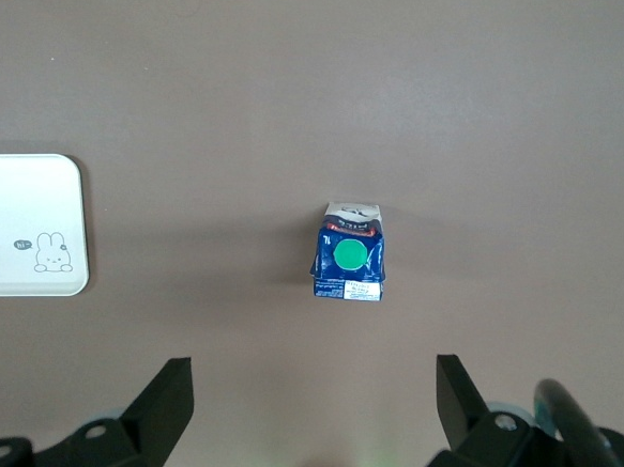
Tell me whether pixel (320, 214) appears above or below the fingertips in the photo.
above
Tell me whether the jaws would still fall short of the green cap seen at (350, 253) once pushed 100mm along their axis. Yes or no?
yes
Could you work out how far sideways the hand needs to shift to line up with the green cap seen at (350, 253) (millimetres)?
23 right
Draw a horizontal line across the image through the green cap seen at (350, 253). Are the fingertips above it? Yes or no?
no
